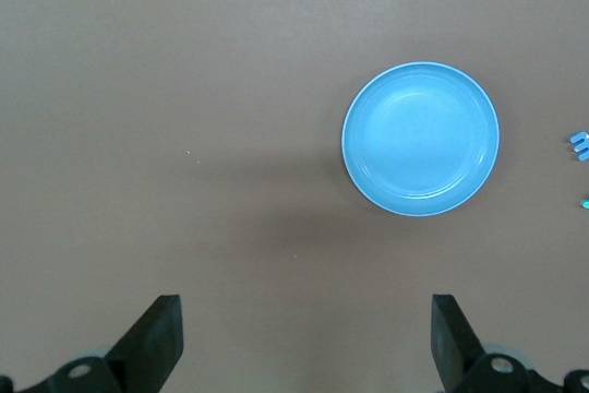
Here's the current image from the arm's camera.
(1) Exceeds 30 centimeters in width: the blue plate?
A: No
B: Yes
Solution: A
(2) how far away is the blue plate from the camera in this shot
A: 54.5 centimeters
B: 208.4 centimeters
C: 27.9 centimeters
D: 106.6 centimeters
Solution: A
